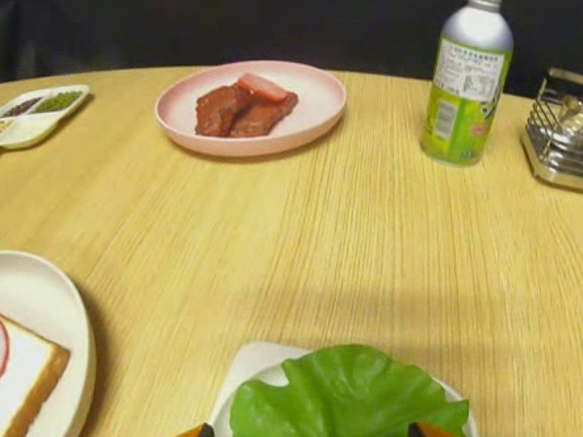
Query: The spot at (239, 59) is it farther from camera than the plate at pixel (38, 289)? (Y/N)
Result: Y
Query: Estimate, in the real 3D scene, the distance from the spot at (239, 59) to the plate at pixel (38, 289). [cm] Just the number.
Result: 56.6
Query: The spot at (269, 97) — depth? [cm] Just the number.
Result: 44.2
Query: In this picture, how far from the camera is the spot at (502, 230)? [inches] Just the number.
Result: 12.3
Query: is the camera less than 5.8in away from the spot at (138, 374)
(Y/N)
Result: N
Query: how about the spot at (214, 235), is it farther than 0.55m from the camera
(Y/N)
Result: N
